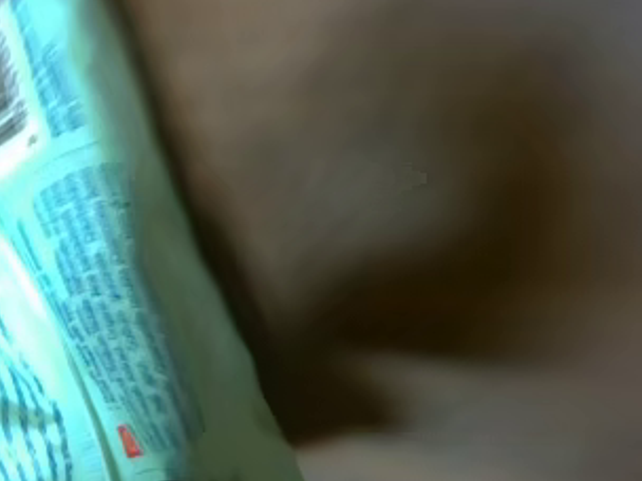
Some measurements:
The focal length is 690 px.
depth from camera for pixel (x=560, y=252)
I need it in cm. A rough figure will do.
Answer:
11
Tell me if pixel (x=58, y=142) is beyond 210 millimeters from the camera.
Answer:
No
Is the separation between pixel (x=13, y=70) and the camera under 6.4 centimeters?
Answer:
No
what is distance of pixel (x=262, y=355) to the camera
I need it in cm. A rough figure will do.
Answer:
12
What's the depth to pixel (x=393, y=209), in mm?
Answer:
113
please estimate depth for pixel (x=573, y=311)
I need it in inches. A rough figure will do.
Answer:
4
